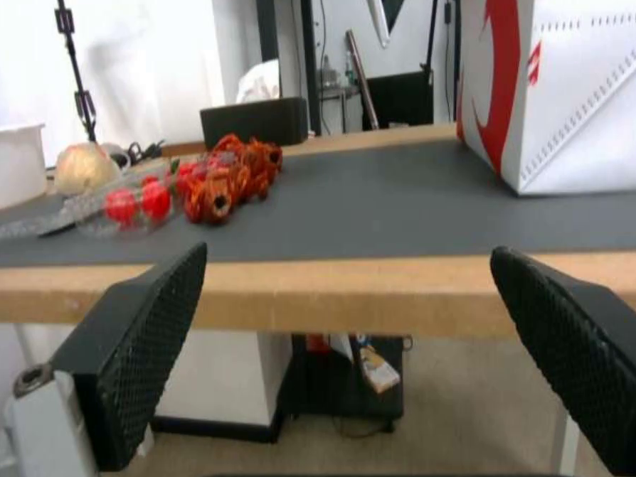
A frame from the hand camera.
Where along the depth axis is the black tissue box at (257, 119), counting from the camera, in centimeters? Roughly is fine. 78 centimeters
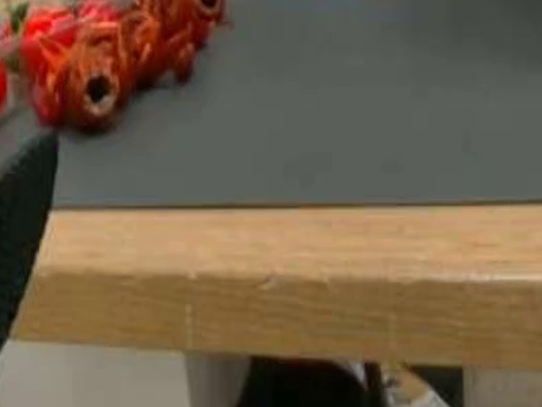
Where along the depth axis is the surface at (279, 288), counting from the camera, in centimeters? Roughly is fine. 19 centimeters
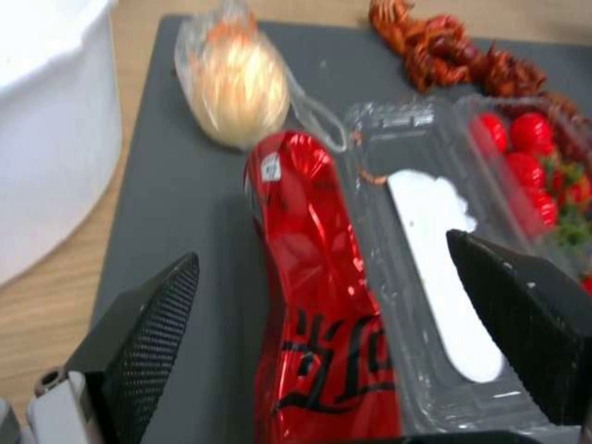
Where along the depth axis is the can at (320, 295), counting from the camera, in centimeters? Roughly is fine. 15 centimeters
